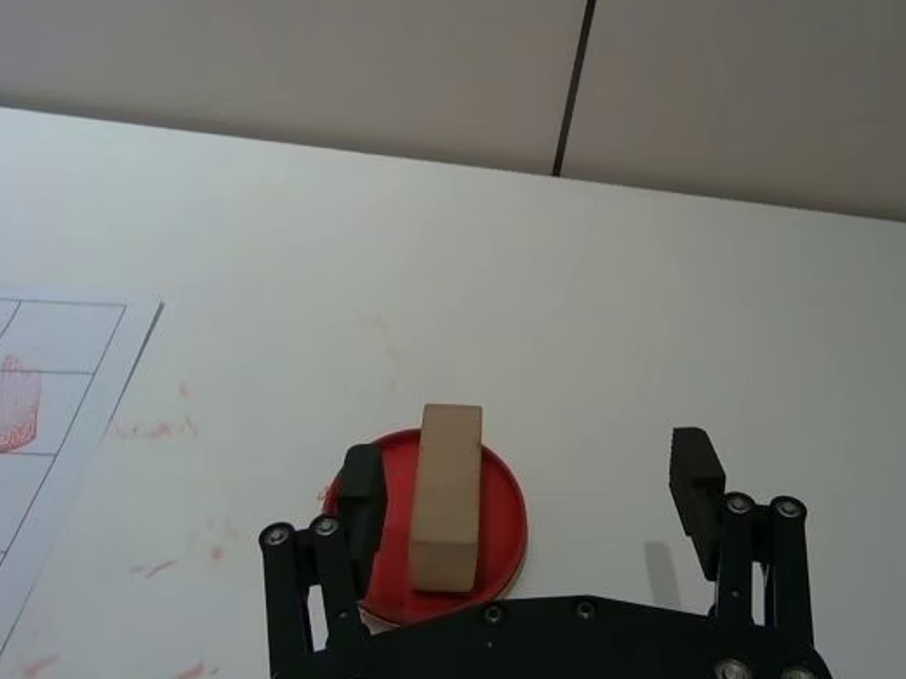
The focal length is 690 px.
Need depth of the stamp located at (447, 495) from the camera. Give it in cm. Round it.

20 cm

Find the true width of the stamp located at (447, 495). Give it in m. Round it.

0.02 m

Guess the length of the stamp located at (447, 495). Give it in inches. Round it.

2 in

